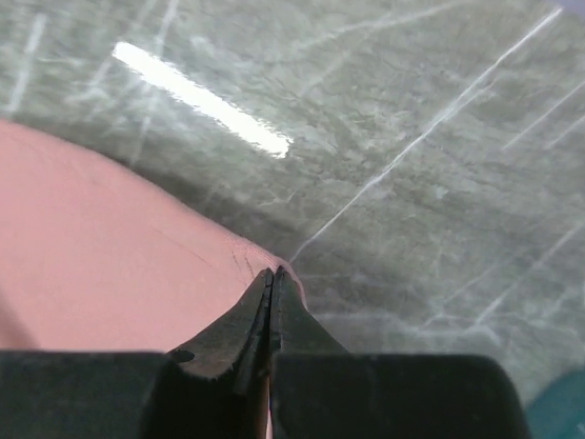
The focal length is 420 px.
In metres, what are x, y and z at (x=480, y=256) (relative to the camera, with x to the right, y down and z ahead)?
(0.125, 0.025, 0.275)

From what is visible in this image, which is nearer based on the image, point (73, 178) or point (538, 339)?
point (538, 339)

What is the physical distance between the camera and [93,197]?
30.7 centimetres

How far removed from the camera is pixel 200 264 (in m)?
0.293

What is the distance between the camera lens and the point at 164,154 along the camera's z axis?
303mm

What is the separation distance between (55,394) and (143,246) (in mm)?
285

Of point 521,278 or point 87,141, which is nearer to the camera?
point 521,278

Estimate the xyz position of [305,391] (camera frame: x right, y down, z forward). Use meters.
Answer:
(0.001, 0.013, 0.032)

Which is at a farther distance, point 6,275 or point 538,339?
point 6,275

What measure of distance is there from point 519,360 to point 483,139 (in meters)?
0.150

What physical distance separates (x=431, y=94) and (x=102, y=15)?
0.241 meters

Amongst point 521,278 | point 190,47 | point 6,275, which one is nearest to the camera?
point 521,278

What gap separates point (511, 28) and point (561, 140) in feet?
0.252

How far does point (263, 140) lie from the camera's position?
11.45 inches

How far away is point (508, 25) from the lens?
0.261m

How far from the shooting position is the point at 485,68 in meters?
0.265

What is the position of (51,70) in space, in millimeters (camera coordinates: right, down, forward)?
(-183, -113, 311)

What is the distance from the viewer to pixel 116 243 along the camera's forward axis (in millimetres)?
306

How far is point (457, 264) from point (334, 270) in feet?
0.271

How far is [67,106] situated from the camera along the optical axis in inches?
12.26

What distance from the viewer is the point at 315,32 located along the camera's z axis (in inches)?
10.99

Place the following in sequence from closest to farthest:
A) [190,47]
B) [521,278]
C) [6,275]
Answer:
[521,278] → [190,47] → [6,275]

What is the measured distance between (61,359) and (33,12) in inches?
14.45
